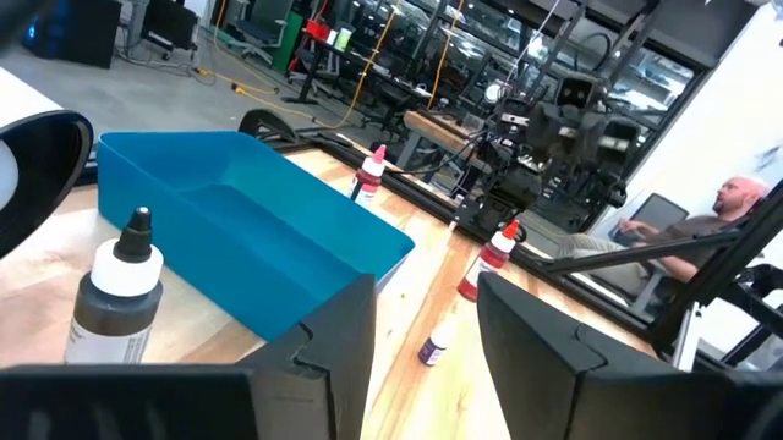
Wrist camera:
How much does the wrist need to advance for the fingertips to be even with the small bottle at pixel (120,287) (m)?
0.059 m
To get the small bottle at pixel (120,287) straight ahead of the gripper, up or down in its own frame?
down
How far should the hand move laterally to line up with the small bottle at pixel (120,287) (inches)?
left: 5.2 in
